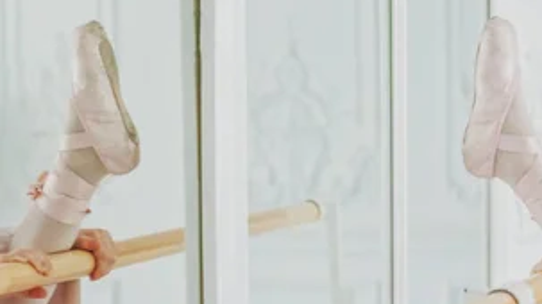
What is the longest measurement of the pointe shoe at pixel (494, 101)?
Answer: 0.7 feet
Depth to the pointe shoe at pixel (494, 101), please.
Answer: 9.9 feet
